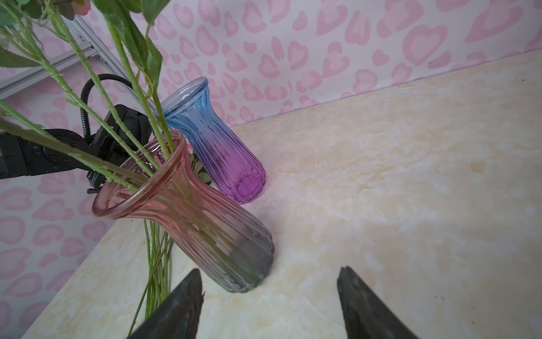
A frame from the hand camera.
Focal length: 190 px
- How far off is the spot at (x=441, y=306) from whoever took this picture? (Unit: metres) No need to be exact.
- 0.19 m.
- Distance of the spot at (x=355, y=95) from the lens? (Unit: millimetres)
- 515 mm.
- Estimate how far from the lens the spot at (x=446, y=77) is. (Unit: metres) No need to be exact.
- 0.38 m.
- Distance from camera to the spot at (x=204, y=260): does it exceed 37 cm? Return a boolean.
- False
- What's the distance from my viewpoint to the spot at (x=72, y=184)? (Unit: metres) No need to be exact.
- 0.60 m.
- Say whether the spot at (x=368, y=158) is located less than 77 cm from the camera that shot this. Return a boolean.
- True
